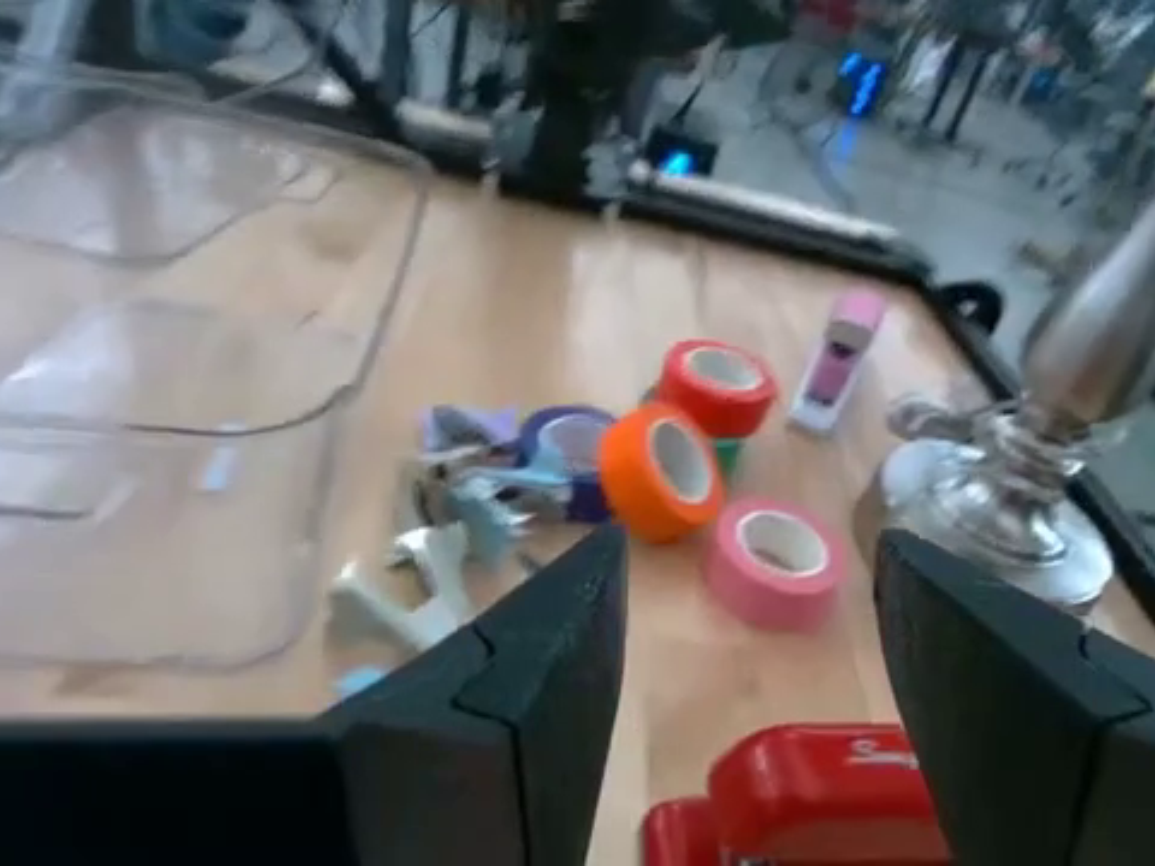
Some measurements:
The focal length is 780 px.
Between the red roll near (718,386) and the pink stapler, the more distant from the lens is the pink stapler.
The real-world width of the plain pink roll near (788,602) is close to 6 cm.
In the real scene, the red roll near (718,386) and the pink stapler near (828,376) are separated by 11 cm, point to point.
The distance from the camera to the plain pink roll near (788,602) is 33 cm.
